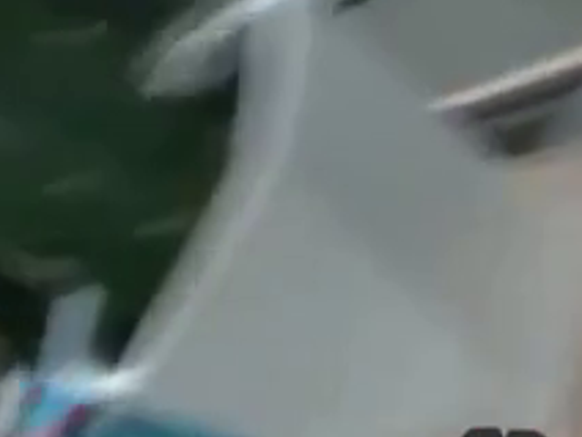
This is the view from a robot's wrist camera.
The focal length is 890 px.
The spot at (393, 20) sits 92.5 inches from the camera.
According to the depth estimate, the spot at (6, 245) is 9.9 inches from the camera.
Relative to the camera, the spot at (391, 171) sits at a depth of 10.1 inches.
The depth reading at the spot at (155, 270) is 10.1 inches.
